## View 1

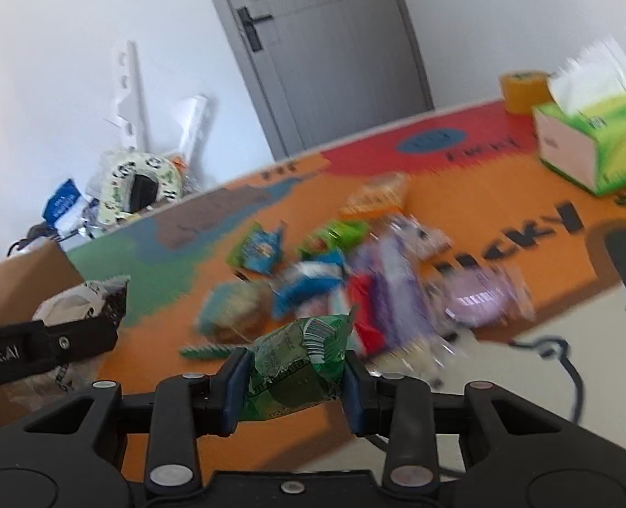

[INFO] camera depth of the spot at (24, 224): 197.1 cm
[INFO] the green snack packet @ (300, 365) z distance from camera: 11.9 cm
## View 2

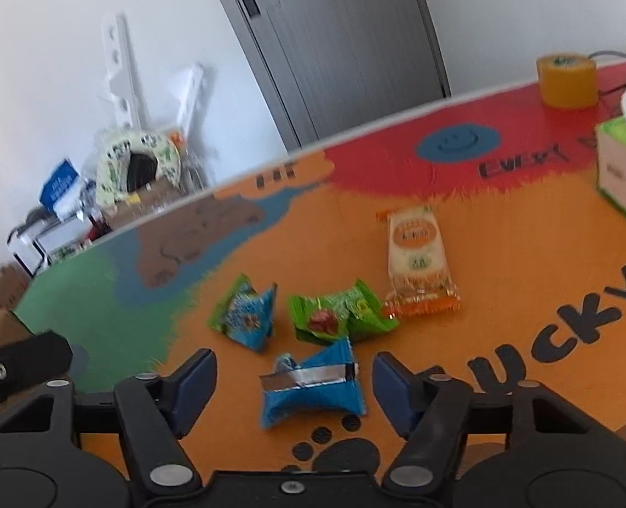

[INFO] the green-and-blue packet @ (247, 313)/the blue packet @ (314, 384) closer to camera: the blue packet
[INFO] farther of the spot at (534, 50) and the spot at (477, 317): the spot at (534, 50)
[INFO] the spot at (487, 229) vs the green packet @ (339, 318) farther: the spot at (487, 229)
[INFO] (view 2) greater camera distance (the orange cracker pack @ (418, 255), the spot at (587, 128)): the spot at (587, 128)
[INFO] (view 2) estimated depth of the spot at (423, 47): 172.0 cm
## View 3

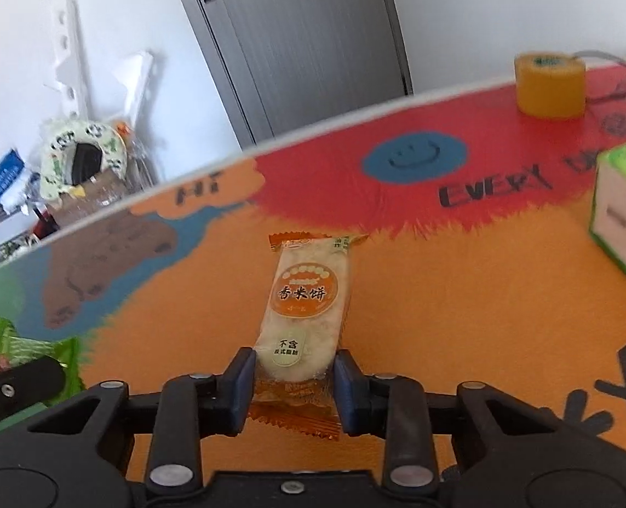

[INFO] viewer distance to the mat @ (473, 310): 21.0 cm
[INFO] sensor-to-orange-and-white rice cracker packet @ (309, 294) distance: 15.2 cm
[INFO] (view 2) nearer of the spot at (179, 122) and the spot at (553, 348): the spot at (553, 348)
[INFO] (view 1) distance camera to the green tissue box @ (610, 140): 25.9 cm
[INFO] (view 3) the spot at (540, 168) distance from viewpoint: 28.6 cm
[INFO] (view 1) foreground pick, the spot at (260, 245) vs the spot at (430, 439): the spot at (430, 439)
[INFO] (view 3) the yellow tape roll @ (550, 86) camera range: 32.3 cm
